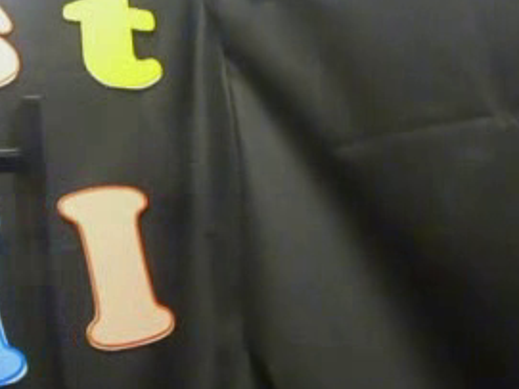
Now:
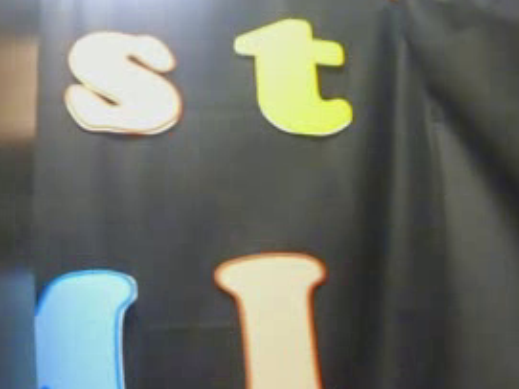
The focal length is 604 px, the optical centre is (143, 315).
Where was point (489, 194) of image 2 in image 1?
[282, 134]
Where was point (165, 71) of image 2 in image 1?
[4, 33]
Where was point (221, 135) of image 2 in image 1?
[53, 88]
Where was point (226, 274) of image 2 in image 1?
[68, 206]
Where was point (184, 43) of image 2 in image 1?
[20, 9]
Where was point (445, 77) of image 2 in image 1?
[242, 40]
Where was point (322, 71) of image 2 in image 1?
[137, 35]
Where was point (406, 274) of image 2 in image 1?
[212, 203]
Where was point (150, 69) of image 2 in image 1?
out of view
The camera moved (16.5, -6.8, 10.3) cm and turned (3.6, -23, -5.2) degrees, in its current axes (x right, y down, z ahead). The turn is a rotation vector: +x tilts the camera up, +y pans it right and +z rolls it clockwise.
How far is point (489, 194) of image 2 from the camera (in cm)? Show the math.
Match in image 1: (282, 134)
Lens distortion: too large to triangulate
Depth ≈ 74.6 cm
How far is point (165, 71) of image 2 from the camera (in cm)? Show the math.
Match in image 1: (4, 33)
Lens distortion: too large to triangulate
Depth ≈ 88.8 cm
